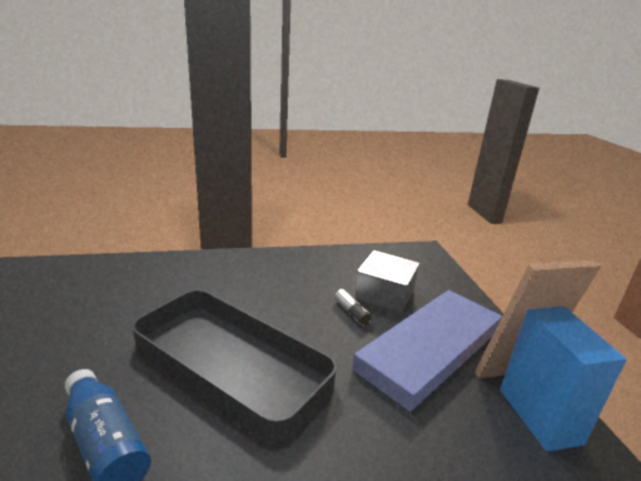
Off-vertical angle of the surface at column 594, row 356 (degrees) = 89
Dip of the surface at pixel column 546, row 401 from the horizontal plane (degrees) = 90
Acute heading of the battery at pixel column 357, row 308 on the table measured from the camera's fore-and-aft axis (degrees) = 32
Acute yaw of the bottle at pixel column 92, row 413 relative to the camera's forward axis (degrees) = 42
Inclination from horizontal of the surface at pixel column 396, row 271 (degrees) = 0
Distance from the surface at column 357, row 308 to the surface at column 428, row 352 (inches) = 5
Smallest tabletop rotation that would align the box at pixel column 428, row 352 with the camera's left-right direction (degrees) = 45
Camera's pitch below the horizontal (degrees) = 27
